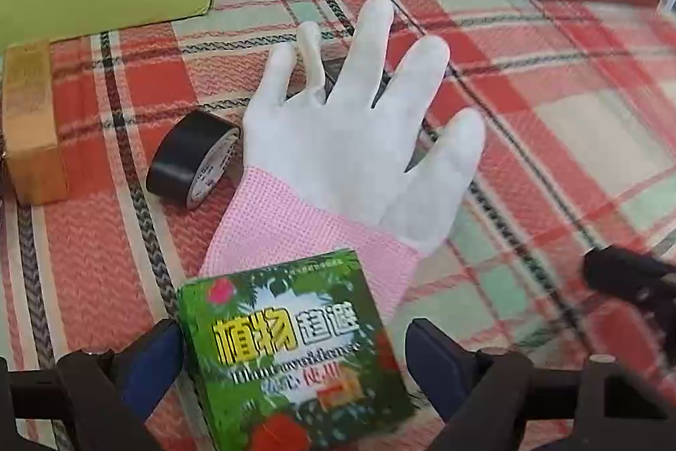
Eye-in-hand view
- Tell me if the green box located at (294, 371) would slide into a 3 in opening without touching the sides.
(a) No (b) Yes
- b
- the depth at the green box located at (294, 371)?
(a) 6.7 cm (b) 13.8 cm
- b
